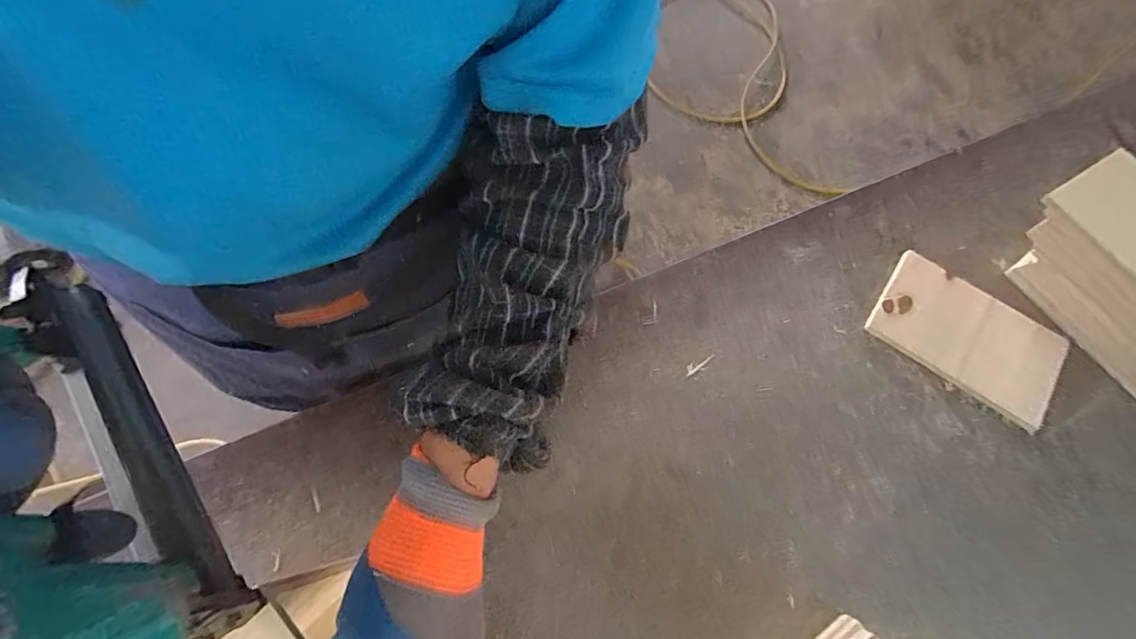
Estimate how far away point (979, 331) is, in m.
0.534
